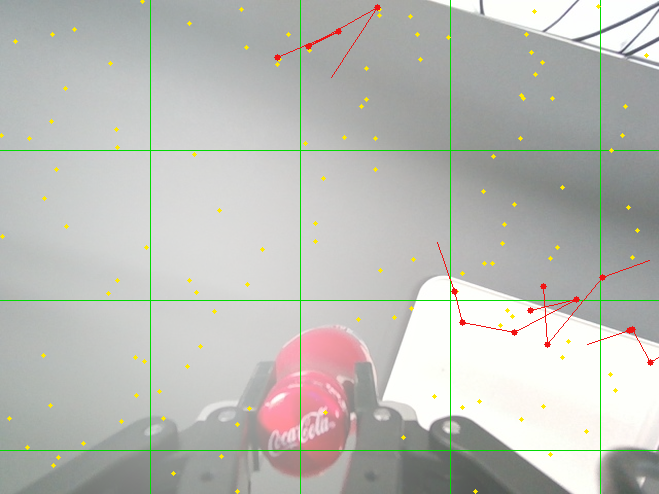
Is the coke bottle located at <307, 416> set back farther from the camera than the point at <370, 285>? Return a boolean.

false

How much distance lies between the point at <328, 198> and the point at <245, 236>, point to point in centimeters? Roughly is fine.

13 centimeters

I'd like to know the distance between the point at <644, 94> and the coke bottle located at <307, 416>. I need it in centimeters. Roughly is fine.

63 centimeters

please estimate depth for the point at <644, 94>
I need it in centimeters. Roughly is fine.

52 centimeters

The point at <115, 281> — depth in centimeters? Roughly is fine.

57 centimeters

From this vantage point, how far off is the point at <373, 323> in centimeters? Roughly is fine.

56 centimeters

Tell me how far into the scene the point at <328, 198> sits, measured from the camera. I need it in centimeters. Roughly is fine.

55 centimeters

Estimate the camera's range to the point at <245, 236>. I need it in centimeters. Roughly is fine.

56 centimeters

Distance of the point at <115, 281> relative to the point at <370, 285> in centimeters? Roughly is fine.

36 centimeters

